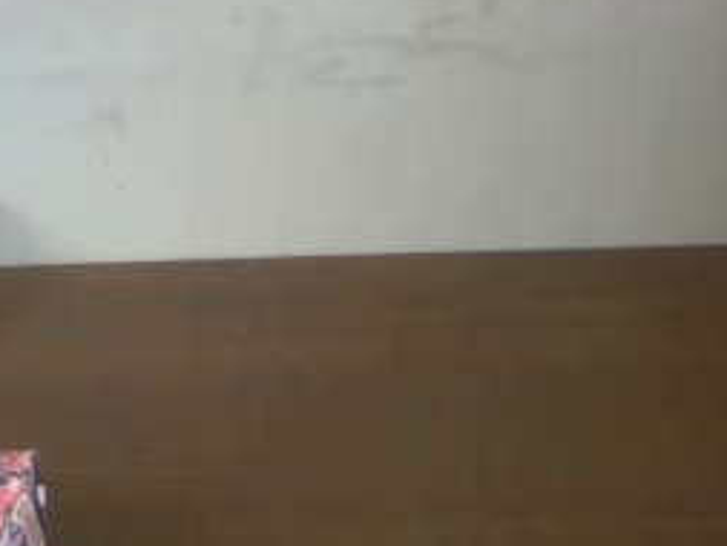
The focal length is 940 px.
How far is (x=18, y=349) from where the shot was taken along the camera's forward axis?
50.7cm

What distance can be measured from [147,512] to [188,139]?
28.7cm

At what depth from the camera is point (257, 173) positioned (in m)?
0.610

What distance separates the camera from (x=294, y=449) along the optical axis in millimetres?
426

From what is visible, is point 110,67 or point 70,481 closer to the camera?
point 70,481

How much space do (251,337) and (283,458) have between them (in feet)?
0.395

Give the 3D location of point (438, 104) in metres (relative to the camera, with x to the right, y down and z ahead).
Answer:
(0.043, -0.103, 0.604)

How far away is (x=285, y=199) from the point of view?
0.619 meters

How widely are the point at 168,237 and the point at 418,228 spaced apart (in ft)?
0.547

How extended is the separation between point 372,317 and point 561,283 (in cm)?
12.5

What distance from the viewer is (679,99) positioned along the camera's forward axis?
0.618 meters

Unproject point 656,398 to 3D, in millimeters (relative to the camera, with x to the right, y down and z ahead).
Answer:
(141, 62, 479)

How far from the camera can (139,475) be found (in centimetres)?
40.4

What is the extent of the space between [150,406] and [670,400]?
0.254 m

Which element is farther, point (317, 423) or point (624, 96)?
point (624, 96)

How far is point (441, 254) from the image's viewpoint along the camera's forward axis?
640 millimetres

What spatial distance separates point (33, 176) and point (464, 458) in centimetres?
34.4

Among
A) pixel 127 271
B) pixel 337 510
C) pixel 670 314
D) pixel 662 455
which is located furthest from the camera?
pixel 127 271

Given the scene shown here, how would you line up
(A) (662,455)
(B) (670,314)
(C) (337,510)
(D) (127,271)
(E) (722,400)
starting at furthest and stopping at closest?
(D) (127,271) → (B) (670,314) → (E) (722,400) → (A) (662,455) → (C) (337,510)

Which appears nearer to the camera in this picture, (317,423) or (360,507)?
(360,507)

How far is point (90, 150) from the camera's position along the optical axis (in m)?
0.592

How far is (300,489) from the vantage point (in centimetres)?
39.8

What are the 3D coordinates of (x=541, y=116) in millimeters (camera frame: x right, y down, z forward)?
(107, -96, 614)
